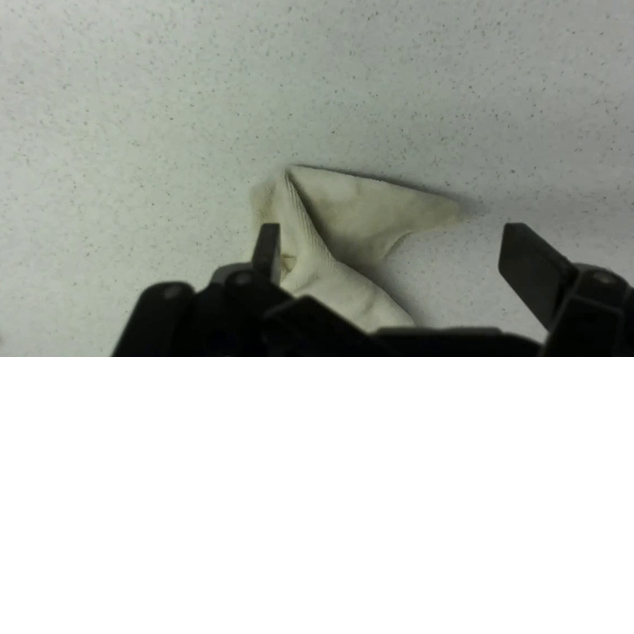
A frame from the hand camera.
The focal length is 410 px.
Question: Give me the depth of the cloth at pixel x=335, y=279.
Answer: around 0.326 m

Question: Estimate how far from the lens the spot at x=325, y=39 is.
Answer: around 0.284 m

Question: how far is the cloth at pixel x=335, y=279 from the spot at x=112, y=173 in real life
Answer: around 0.199 m

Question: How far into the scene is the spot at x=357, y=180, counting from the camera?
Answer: around 0.307 m

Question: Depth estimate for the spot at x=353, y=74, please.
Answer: around 0.292 m

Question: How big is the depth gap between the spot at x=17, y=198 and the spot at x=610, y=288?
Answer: around 0.225 m

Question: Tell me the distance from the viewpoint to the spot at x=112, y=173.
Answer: around 0.327 m

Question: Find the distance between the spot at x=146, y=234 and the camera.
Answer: around 0.346 m

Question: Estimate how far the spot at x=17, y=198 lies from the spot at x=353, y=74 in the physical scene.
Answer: around 0.294 m

